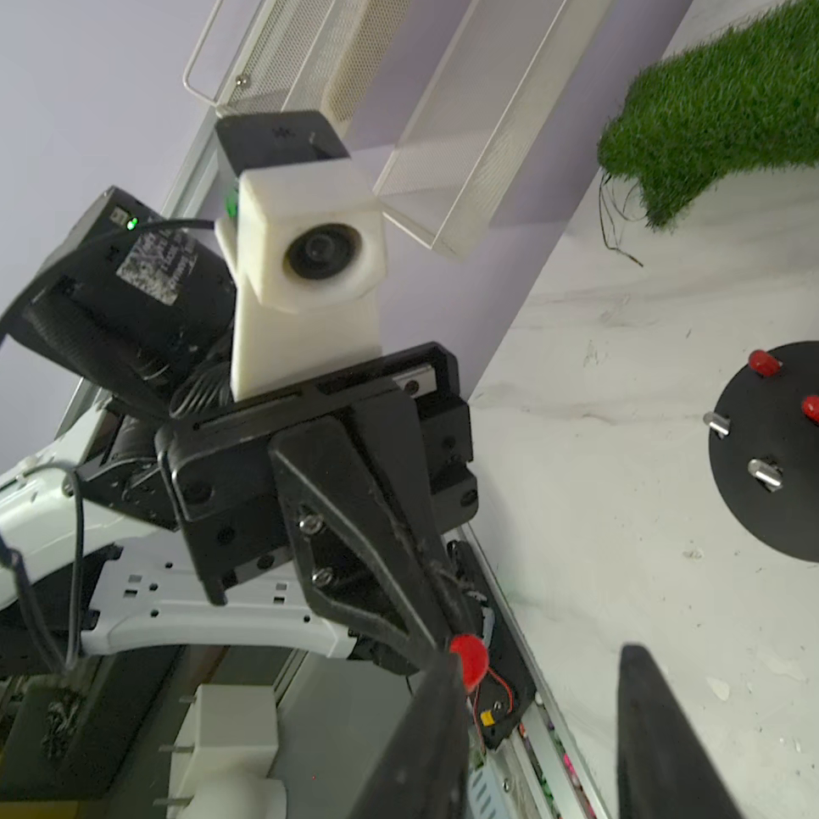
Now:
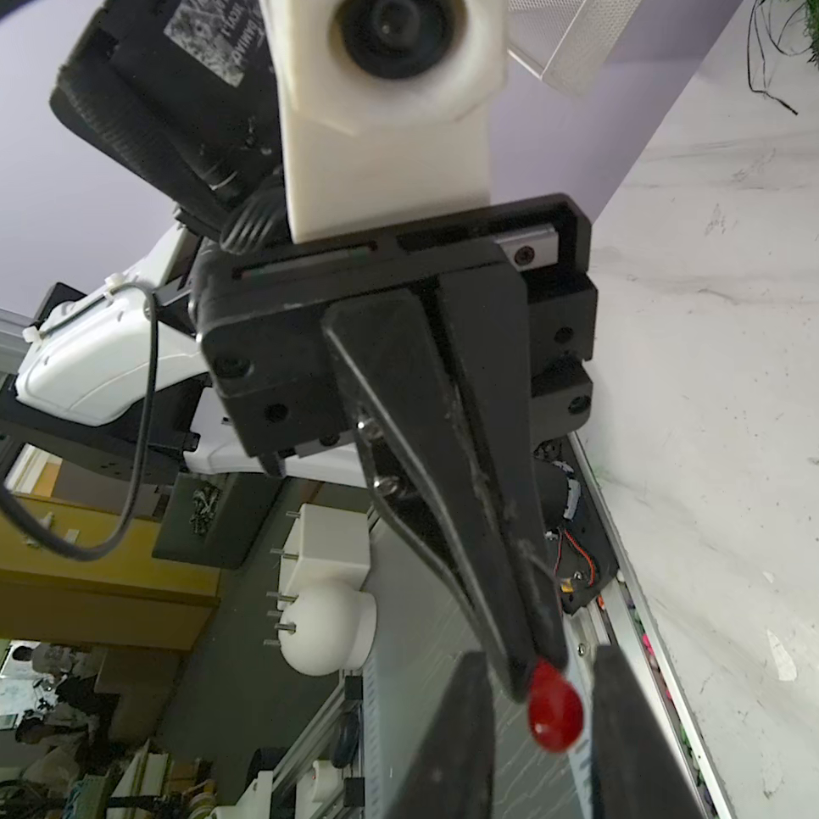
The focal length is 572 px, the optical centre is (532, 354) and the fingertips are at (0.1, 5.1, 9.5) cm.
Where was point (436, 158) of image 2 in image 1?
[343, 327]
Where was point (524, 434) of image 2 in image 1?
[428, 518]
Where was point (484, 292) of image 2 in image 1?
[387, 410]
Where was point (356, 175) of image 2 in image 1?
[289, 343]
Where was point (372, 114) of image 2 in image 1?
[306, 300]
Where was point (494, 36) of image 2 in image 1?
[378, 251]
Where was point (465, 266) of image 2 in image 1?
[372, 395]
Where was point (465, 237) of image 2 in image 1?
[366, 380]
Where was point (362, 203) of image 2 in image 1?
[289, 364]
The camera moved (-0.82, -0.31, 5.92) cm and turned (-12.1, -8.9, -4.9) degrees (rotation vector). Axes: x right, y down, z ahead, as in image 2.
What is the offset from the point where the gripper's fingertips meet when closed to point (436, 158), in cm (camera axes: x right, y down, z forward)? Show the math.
Same point in image 1: (343, 327)
Lens distortion: small, but non-square pixels can throw off triangulation
Depth: about 13.3 cm
Right of the camera: about -2.2 cm
Down from the camera: about -4.2 cm
Offset = (right, down, depth) - fingertips = (-2.2, -4.2, 13.3) - (0.1, 5.1, 9.5) = (-2.3, -9.3, 3.8) cm
Between the fingers? no
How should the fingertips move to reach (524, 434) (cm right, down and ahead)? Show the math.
Same point in image 1: (428, 518)
Lens distortion: small, but non-square pixels can throw off triangulation
Depth: about 11.9 cm
Right of the camera = (x - centre x) * depth / focal length = (524 - 532) * 11.9 / 572 = -0.2 cm
Down from the camera = (y - centre y) * depth / focal length = (434 - 354) * 11.9 / 572 = 1.7 cm
Offset = (right, down, depth) - fingertips = (-0.2, 1.7, 11.9) - (0.1, 5.1, 9.5) = (-0.3, -3.4, 2.4) cm
Between the fingers? no
